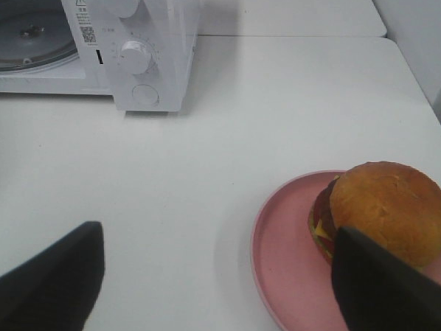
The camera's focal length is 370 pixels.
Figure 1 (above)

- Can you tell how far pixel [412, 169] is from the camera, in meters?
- The camera is 0.324 m from pixel [412, 169].
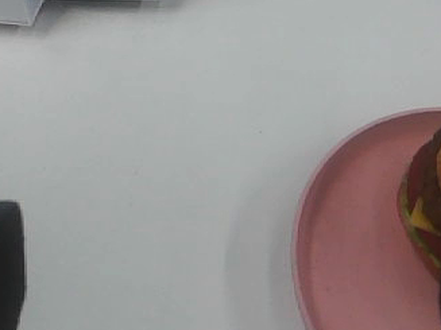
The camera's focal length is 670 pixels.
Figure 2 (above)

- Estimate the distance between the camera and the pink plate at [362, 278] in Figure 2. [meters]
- 0.368 m.
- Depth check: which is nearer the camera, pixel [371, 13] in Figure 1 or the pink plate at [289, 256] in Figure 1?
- Closer: the pink plate at [289, 256] in Figure 1
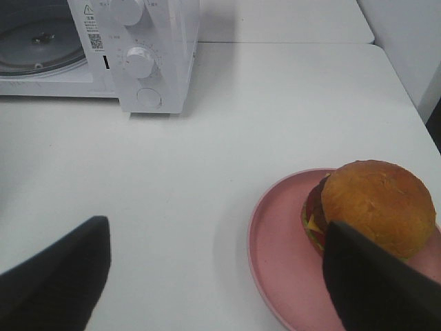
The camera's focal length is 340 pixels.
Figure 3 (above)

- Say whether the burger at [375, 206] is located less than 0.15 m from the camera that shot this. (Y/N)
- N
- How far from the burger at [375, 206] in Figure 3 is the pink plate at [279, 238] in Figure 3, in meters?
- Roughly 0.114 m.
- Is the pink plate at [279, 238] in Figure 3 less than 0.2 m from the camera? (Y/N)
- N
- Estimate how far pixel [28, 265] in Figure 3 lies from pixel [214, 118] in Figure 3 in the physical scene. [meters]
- Looks like 0.458 m.
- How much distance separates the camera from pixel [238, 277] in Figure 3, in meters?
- Close to 0.352 m.
